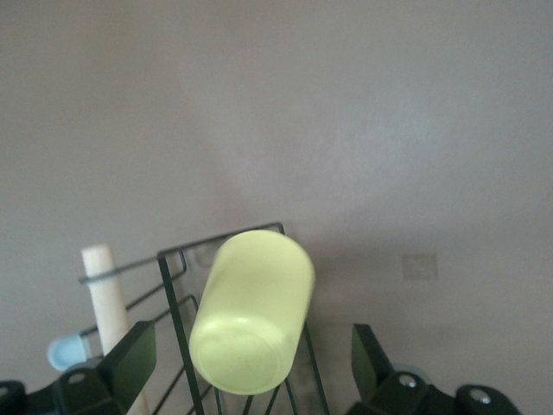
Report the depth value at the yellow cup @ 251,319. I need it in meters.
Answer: 0.153 meters
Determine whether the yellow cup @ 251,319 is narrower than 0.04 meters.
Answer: nope
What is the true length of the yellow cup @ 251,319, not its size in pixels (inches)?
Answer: 3.4 inches
